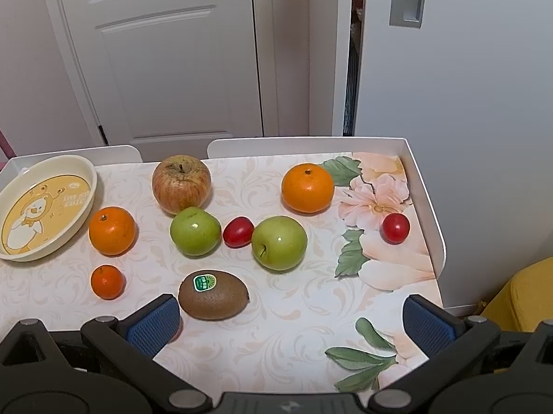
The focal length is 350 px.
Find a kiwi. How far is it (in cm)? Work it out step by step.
Location: (209, 294)
Opposite edges: (213, 270), (213, 320)
Span in pixels = 320 − 270 = 50 px
Real span ≈ 4.7 cm
Depth = focal length × real span / span in pixels = 350 × 4.7 / 50 = 32.9 cm
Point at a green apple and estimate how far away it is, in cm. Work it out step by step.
Location: (279, 238)
Opposite edges: (251, 243), (307, 243)
Span in pixels = 307 − 251 = 56 px
Real span ≈ 5.5 cm
Depth = focal length × real span / span in pixels = 350 × 5.5 / 56 = 34.4 cm
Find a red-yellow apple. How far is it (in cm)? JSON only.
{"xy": [180, 181], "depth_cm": 37.6}
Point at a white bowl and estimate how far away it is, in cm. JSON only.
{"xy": [43, 207], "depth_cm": 42.6}
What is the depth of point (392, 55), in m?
0.440
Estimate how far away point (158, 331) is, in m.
0.112
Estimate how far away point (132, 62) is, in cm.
121.0
